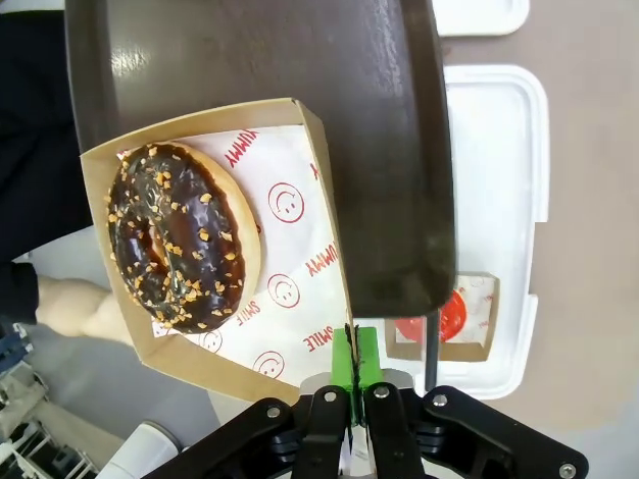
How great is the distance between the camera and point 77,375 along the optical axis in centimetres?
269.2

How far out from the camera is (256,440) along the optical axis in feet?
0.284

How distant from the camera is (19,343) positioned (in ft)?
9.255

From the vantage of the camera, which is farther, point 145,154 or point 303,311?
point 303,311

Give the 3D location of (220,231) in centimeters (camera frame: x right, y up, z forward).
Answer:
(-3.8, 0.3, 13.8)

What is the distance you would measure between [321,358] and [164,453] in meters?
2.938

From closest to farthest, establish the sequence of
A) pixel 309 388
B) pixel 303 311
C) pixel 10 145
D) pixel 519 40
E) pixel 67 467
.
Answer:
pixel 309 388 → pixel 303 311 → pixel 519 40 → pixel 10 145 → pixel 67 467

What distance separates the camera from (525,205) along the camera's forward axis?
395 millimetres

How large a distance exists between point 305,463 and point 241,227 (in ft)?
0.302

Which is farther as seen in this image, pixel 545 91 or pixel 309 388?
pixel 545 91

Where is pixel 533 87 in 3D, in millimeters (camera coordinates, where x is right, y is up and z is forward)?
(233, 168, 332)

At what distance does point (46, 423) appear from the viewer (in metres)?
3.770

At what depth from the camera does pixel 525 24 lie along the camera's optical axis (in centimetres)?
32.8

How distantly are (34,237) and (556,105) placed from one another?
73.2cm

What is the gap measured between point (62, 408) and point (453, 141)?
468.4cm

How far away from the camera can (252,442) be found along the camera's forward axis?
0.086 m

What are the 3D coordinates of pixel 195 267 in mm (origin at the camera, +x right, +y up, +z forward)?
(-50, -11, 142)

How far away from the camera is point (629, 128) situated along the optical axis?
1.070 feet

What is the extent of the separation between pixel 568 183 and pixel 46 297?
70.3 cm

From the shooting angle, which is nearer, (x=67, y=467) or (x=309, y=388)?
(x=309, y=388)

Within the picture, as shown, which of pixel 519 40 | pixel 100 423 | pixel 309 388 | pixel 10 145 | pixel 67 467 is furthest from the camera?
pixel 67 467

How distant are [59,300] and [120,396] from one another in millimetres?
2738

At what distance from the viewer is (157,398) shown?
232.0 cm
